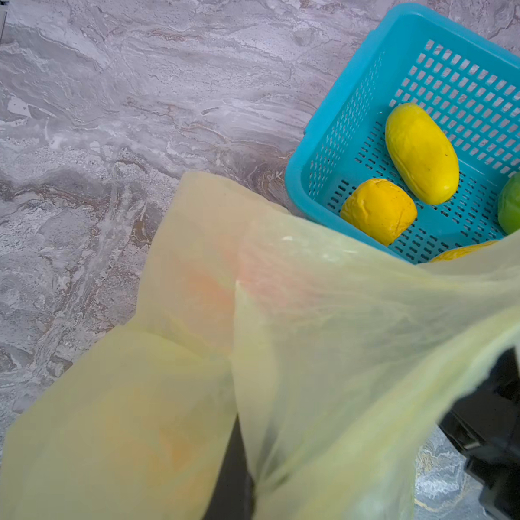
The distance of the yellow oval fruit at (421, 150) from the teal basket at (514, 118) is about 4.2 inches.
The object referred to as the yellow oval fruit at (421, 150) is roughly 4.6 inches long.
